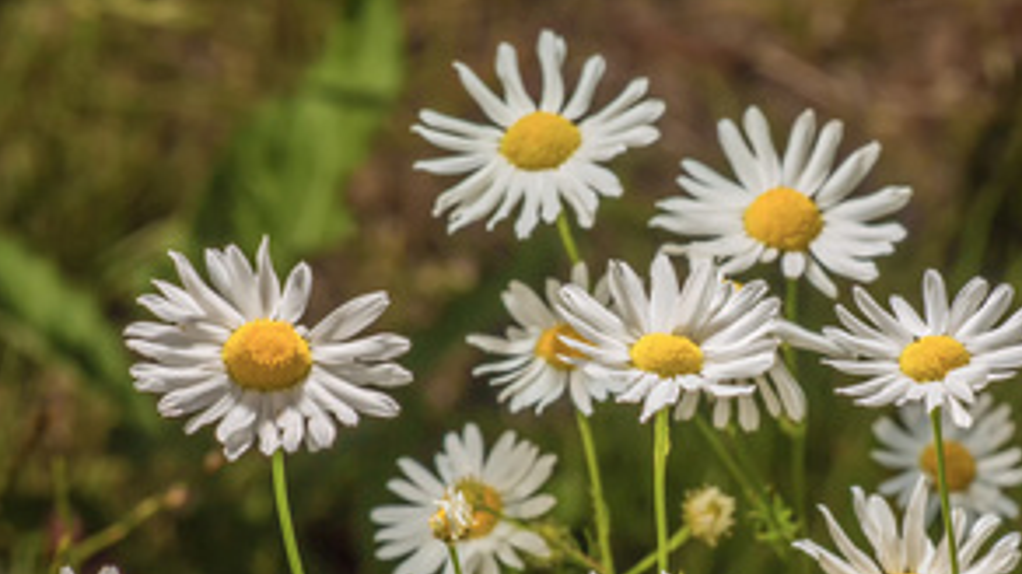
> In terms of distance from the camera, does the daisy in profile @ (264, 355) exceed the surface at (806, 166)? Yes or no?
no
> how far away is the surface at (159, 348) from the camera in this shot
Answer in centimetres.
34.0cm, roughly.
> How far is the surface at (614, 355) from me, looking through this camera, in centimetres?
Close to 34.7cm.
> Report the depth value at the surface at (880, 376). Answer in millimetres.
Approximately 356mm.
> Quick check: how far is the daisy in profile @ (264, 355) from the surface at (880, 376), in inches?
It comes to 3.2in.
